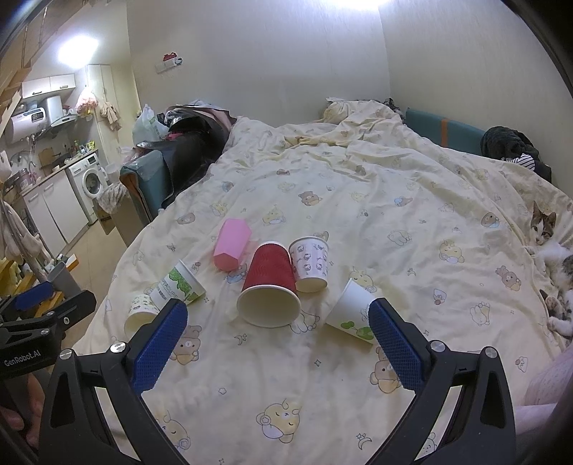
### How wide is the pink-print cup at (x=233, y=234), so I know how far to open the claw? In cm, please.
~6 cm.

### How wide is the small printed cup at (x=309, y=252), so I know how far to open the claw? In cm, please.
~6 cm.

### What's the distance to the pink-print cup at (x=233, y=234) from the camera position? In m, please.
~0.42 m.

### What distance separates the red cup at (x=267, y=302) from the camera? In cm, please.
~28 cm.

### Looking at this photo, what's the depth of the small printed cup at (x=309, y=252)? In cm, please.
~34 cm.

